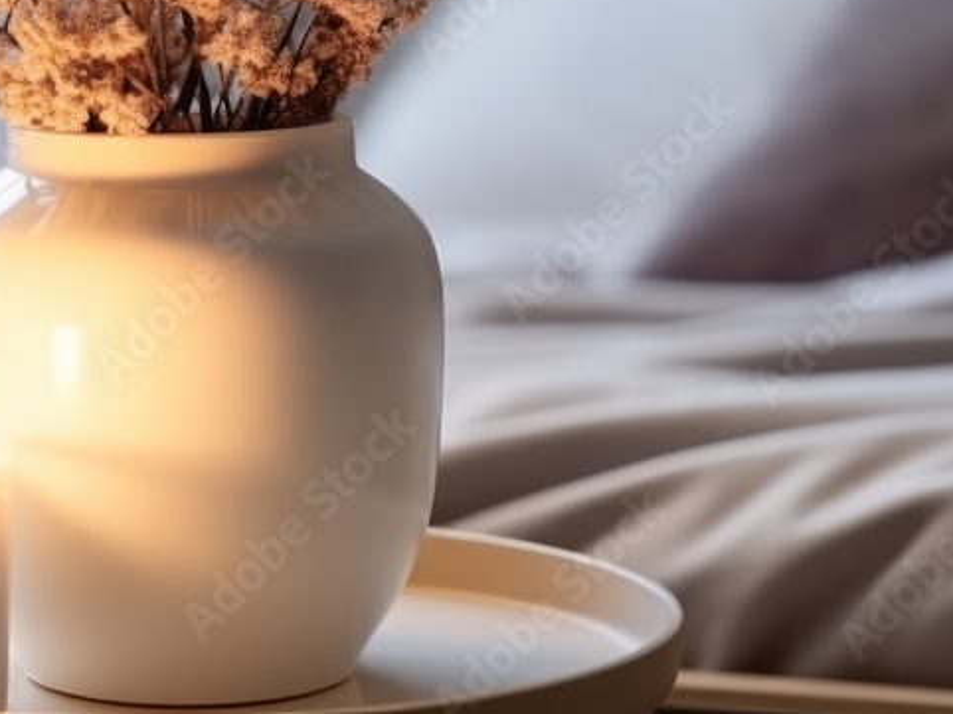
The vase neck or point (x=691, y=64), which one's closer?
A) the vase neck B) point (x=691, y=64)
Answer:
A
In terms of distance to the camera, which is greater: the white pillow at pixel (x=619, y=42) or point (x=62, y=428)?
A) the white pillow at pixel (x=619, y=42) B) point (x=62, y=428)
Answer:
A
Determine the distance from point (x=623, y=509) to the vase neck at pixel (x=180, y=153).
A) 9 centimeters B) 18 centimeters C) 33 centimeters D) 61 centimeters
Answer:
C
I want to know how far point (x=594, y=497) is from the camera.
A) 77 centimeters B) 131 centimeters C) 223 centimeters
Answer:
B
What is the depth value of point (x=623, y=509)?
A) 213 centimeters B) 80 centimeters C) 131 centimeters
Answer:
C
